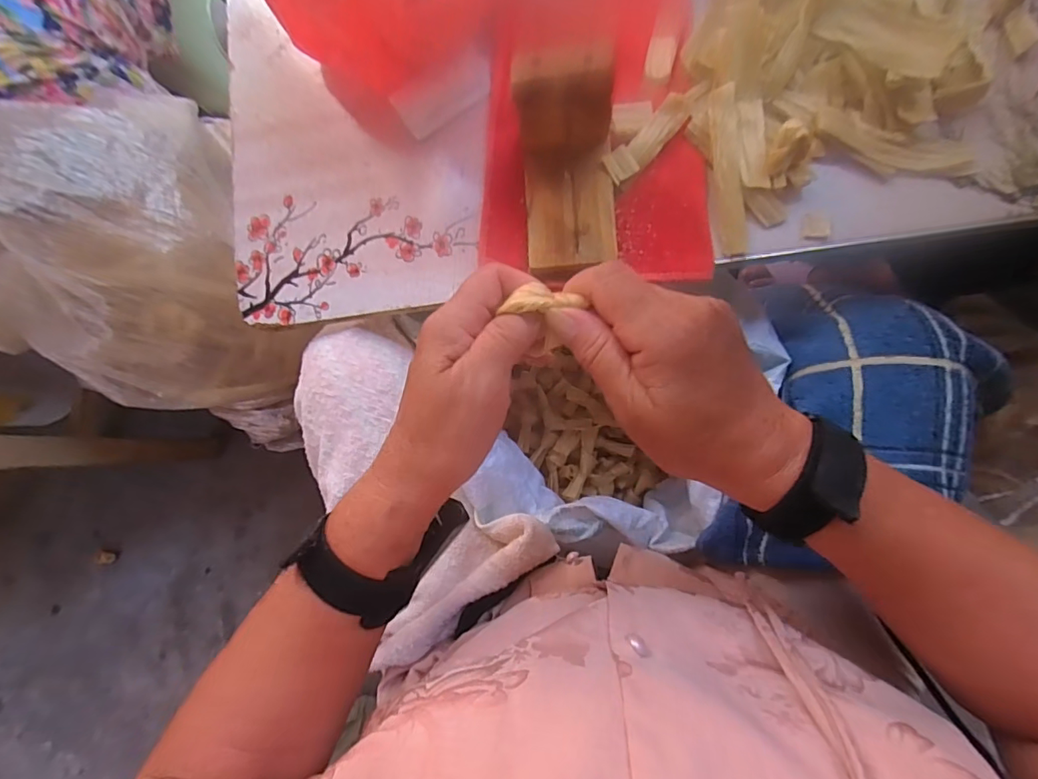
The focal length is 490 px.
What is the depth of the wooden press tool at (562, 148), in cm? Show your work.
Opposite edges: (561, 48), (565, 279)
Physical size across the view ≈ 14.7 cm
Size in the image = √((565 − 561)² + (279 − 48)²) = 231 px
Depth = focal length × physical size ÷ size in the image = 490 × 14.7 ÷ 231 = 31.2 cm
